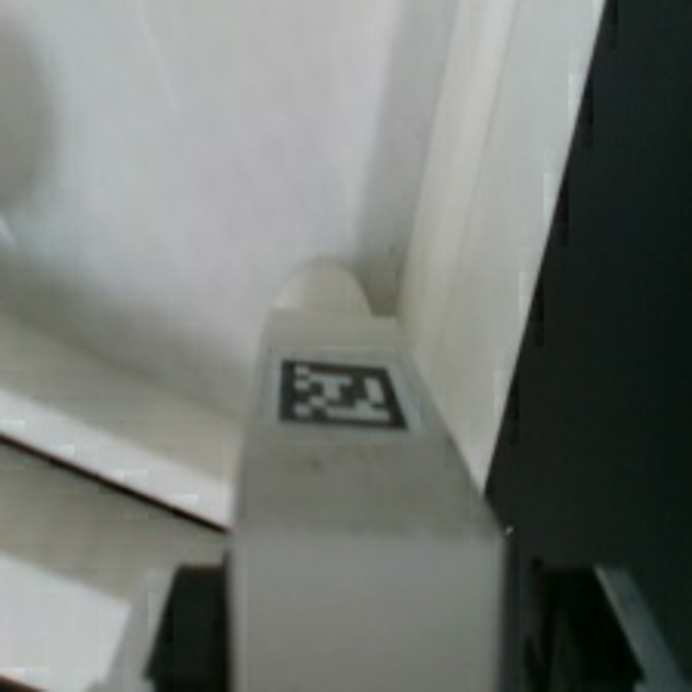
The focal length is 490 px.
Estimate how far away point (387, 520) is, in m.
0.064
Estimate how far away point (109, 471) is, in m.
0.115
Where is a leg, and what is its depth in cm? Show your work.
Location: (347, 464)
Edges: (239, 478), (468, 478)
Size in pixels = 468 - 239 = 229 px
Real size: about 3.3 cm
Depth = focal length * real size / size in pixels = 490 * 3.3 / 229 = 7.1 cm
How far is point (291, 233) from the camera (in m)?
0.138
